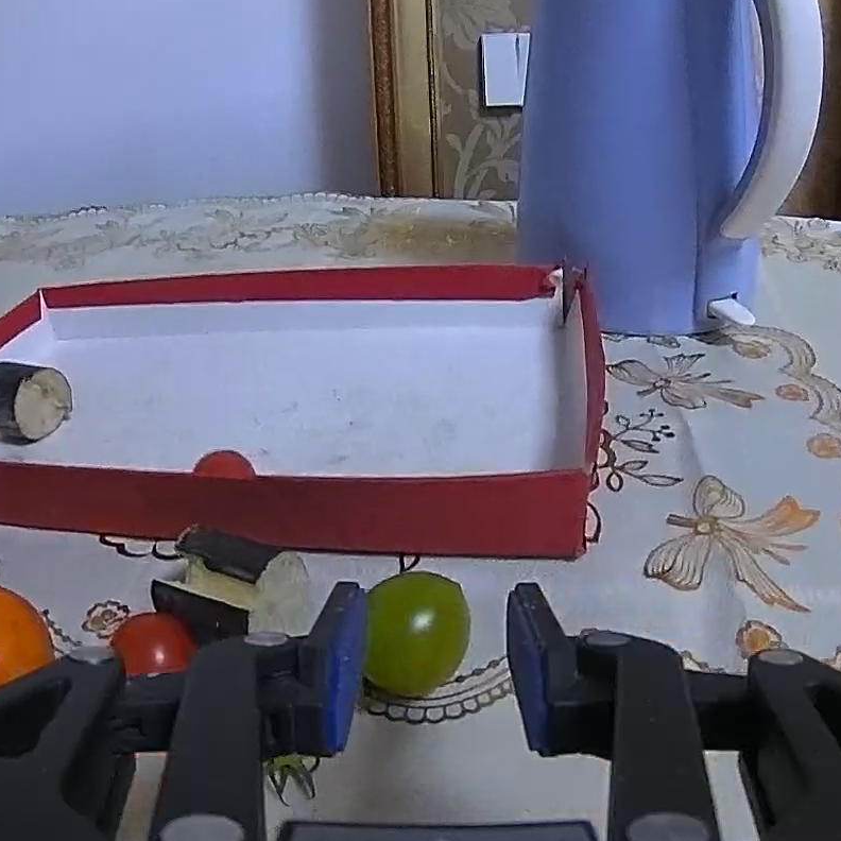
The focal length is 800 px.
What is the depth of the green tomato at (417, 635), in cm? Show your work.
Physical size ≈ 3.4 cm
Edges: (415, 695), (420, 571)
Apparent size = √((420 − 415)² + (695 − 571)²) = 124 px
Distance from the camera = focal length × physical size / apparent size = 800 × 3.4 / 124 = 21.9 cm
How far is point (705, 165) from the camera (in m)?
0.382
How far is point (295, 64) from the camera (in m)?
0.961
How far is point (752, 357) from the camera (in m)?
0.399
